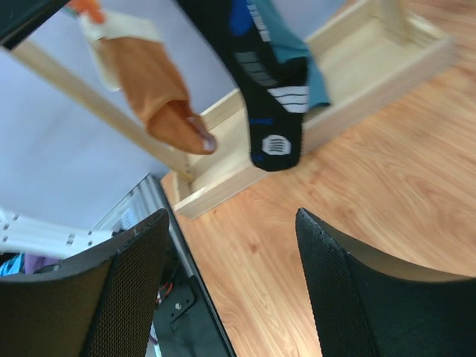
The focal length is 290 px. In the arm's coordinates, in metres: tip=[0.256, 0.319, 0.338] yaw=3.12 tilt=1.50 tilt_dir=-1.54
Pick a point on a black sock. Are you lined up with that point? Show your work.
Black sock: pixel (275, 91)
Spot straight below the gripper: (364, 314)
Gap right in the image: about -0.009 m
Gap up in the image: about 0.229 m
Image right, in the arm's axes = (cos(yaw), sin(yaw)) = (cos(3.12), sin(3.12)) = (-1.000, 0.022)
Image up, in the arm's axes = (-sin(yaw), cos(yaw)) = (-0.022, -1.000)
Move = gap right * image right + gap up * image up = -0.009 * (-1.000, 0.022) + 0.229 * (-0.022, -1.000) = (0.004, -0.229) m
New position = tip + move = (0.256, 0.319) + (0.004, -0.229) = (0.260, 0.090) m
Length of the move = sqrt(0.004^2 + (-0.229)^2) = 0.229 m
Lined up (within 0.02 m)? 0.229 >= 0.02, so no
